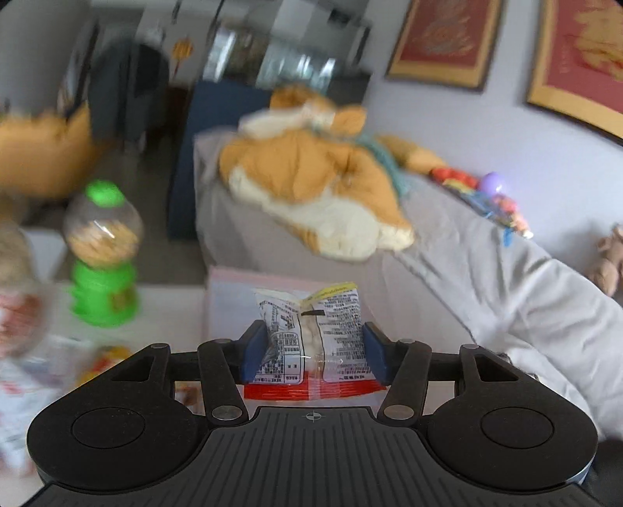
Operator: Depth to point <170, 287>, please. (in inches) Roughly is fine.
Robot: 14 in from the camera.
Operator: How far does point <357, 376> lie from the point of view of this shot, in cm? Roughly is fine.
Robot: Estimated at 13 cm.
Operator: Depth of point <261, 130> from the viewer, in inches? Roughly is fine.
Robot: Its depth is about 42 in.
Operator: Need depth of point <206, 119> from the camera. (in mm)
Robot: Depth: 1233 mm.
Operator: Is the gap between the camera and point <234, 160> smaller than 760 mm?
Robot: no
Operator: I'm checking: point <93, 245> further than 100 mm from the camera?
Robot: yes
